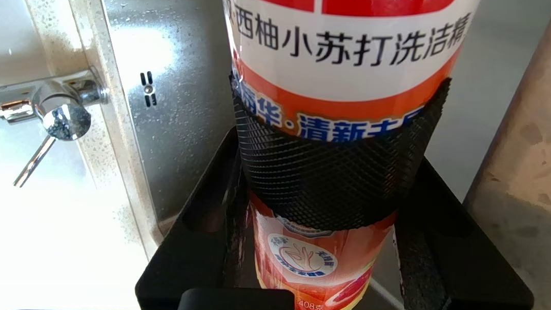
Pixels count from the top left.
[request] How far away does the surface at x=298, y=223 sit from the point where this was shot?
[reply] 91mm
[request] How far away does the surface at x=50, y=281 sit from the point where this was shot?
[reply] 596mm
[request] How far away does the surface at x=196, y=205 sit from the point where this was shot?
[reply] 95mm
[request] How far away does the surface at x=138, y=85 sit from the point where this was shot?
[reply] 431mm
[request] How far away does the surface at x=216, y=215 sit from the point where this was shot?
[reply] 93mm
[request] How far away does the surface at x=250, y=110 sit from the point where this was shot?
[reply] 76mm
